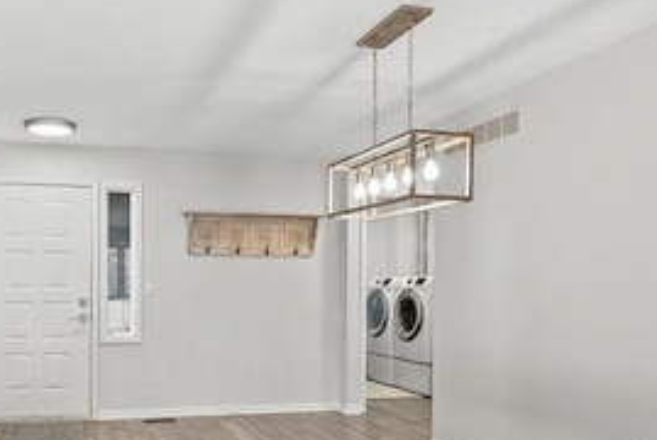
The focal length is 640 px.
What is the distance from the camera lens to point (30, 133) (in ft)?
15.7

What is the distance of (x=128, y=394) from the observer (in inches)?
209

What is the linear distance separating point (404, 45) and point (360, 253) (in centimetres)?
305

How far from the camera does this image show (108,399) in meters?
5.24

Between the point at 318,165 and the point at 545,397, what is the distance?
319cm

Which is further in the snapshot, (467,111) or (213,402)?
(213,402)

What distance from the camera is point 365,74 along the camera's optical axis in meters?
3.86

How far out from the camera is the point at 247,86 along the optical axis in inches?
155

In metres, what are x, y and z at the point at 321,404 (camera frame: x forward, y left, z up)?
(6.01, 0.11, -1.76)

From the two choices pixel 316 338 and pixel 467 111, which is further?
pixel 316 338

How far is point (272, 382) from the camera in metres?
5.85

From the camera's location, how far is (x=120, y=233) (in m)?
5.48

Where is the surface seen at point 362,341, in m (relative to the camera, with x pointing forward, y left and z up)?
(6.26, -0.28, -1.19)

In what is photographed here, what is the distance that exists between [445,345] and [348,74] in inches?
81.4

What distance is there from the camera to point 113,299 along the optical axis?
541cm

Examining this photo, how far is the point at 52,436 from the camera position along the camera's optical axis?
4485mm

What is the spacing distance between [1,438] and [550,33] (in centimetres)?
441

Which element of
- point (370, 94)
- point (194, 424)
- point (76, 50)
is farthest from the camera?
point (194, 424)

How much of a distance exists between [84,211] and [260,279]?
1.73 metres

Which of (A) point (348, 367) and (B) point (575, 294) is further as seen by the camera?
(A) point (348, 367)

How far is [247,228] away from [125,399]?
6.27 feet

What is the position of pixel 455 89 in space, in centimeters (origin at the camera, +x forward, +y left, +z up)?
(428, -73, 79)

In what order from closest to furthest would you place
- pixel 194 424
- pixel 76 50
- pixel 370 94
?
pixel 76 50 → pixel 370 94 → pixel 194 424
